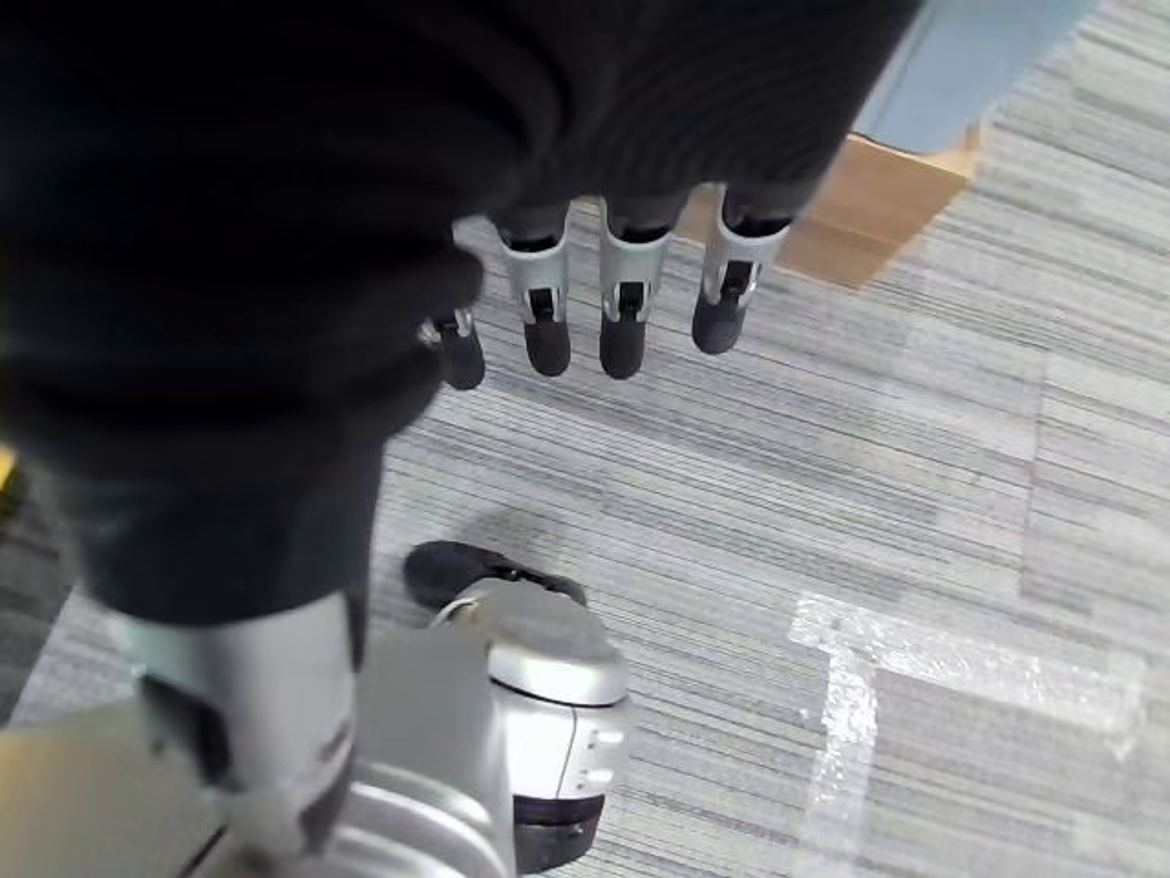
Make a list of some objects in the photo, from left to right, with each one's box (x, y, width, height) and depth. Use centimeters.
brown cardboard box: [678, 126, 302, 161]; 52.7 cm
clear tape strip: [790, 593, 356, 285]; 57.4 cm

